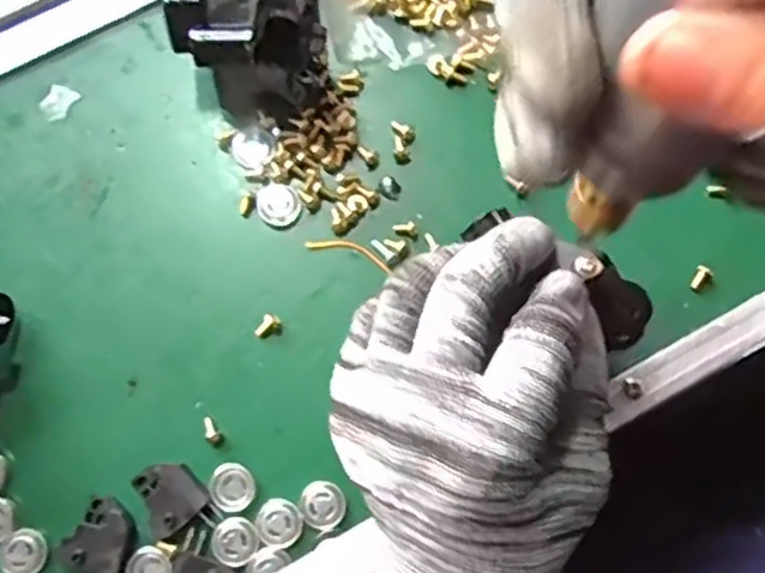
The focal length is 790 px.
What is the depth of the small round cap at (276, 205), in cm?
33.9
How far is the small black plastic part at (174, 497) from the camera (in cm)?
31.2
